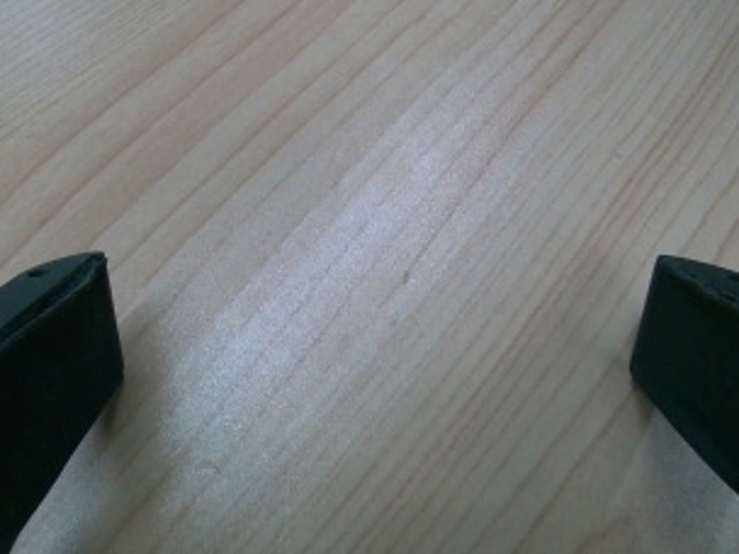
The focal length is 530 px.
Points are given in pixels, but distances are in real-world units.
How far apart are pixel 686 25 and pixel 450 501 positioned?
0.13 meters

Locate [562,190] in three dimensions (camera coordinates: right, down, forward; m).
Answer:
(0.042, -0.019, 0.117)

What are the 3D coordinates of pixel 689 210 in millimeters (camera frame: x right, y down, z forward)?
(69, -14, 117)

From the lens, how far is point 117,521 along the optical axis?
8.6cm

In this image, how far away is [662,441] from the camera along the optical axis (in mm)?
98

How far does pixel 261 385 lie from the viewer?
97 mm

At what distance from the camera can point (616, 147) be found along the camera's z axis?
4.81 inches

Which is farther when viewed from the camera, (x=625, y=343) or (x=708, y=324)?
(x=625, y=343)

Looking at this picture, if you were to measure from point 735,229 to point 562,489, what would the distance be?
0.225 ft

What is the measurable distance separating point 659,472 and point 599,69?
0.304 ft

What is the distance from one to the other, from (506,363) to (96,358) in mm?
72

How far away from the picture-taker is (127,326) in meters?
0.10

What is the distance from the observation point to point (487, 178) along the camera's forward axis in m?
0.12

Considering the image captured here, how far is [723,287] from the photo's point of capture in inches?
2.97

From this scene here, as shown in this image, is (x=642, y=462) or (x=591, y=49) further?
(x=591, y=49)

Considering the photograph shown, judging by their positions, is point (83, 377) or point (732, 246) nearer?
point (83, 377)

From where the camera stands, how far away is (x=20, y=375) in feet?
0.20

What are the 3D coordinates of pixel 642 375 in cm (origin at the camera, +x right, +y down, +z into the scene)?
(5.0, 1.8, 9.8)

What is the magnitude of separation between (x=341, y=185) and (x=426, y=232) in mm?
21

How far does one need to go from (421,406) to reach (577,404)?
1.14 inches

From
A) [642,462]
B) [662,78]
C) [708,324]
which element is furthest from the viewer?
[662,78]

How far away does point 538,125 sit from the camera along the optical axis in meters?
0.12

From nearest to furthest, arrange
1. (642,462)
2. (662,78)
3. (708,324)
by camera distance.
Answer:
(708,324), (642,462), (662,78)
